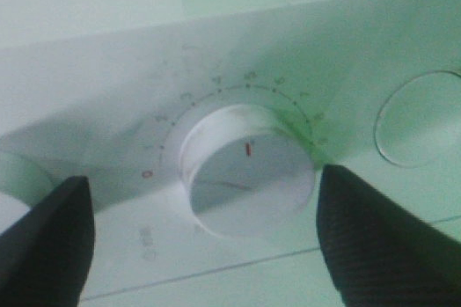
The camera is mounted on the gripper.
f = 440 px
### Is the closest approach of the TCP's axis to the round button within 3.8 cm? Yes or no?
No

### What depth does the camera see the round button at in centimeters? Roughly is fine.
14

